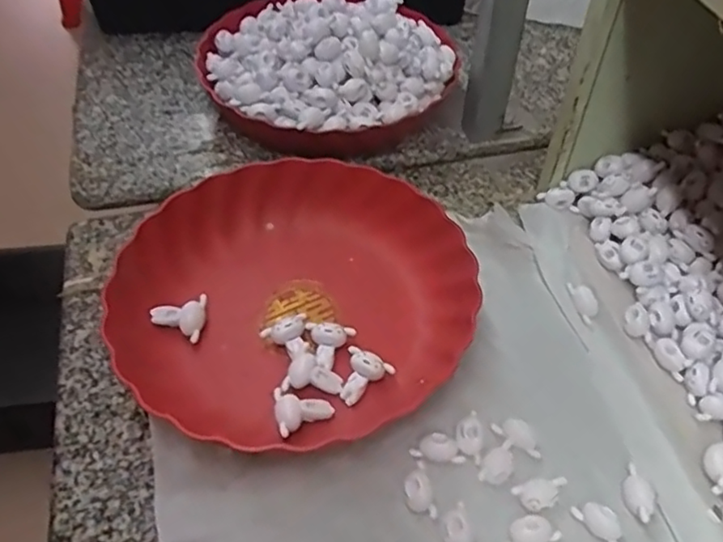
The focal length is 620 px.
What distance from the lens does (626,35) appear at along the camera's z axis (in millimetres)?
419

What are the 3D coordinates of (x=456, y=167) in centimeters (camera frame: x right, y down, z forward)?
(9.1, -9.9, 58.6)

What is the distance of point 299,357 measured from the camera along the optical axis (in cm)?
41.4

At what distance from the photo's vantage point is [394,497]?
1.217 feet

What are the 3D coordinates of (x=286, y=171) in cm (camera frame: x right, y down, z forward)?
(-6.1, -8.1, 51.0)

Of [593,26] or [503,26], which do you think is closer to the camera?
[593,26]

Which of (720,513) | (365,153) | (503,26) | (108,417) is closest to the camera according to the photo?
(720,513)

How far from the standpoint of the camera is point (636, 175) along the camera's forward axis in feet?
1.575

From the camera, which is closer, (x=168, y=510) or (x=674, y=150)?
(x=168, y=510)

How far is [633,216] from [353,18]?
303 millimetres

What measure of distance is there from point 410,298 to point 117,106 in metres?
0.371

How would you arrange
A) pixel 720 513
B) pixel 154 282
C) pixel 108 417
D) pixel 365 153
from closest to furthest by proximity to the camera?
pixel 720 513, pixel 108 417, pixel 154 282, pixel 365 153

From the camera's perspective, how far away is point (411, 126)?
0.571 meters

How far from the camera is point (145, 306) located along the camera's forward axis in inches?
17.40

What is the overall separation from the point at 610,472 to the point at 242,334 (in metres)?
0.264

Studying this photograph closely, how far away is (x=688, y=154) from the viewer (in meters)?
0.485

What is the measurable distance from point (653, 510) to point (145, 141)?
0.515m

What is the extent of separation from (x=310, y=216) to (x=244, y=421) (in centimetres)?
18.7

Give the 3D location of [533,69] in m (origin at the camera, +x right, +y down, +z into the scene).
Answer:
(0.194, -0.228, 0.687)

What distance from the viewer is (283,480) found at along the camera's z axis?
37.0cm

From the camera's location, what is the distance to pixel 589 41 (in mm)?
420

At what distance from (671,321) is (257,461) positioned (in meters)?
0.297

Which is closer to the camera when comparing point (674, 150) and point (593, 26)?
point (593, 26)
